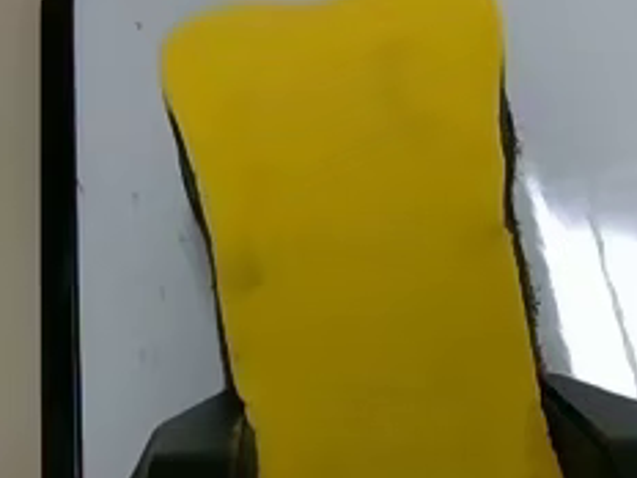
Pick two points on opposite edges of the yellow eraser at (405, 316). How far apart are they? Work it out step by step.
Physical size ≈ 2.6 cm
Edges: (229, 350), (523, 295)
Size in pixels = sqrt((523 - 229)^2 + (350 - 295)^2) = 299 px
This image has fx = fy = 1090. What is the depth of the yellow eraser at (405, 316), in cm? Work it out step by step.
Depth = focal length * physical size / size in pixels = 1090 * 2.6 / 299 = 9.5 cm
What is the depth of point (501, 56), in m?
0.101
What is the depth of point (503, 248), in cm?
9.4
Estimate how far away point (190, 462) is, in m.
0.082
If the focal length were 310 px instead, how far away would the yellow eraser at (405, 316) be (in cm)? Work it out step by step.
Depth = focal length * physical size / size in pixels = 310 * 2.6 / 299 = 2.7 cm
